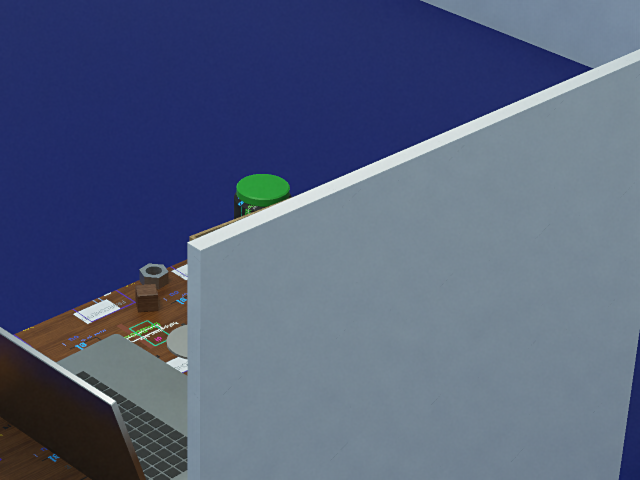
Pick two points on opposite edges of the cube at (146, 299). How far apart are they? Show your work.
Physical size ≈ 3.8 cm
Edges: (146, 285), (146, 311)
Size in pixels = 311 - 285 = 26 px
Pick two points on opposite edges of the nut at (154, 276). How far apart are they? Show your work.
Physical size ≈ 4.3 cm
Edges: (139, 276), (168, 276)
Size in pixels = 168 - 139 = 29 px
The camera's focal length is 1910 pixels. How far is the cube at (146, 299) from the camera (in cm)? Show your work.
Distance = focal length · physical size / size in pixels = 1910 · 3.8 / 26 = 279.2 cm
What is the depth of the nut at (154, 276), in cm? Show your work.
Distance = focal length · physical size / size in pixels = 1910 · 4.3 / 29 = 283.2 cm
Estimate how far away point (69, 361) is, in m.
2.664
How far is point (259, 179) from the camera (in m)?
2.921
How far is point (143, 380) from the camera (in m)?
2.630
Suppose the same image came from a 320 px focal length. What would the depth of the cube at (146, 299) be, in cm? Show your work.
Distance = focal length · physical size / size in pixels = 320 · 3.8 / 26 = 46.8 cm
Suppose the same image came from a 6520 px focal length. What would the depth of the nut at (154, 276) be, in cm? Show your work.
Distance = focal length · physical size / size in pixels = 6520 · 4.3 / 29 = 966.8 cm
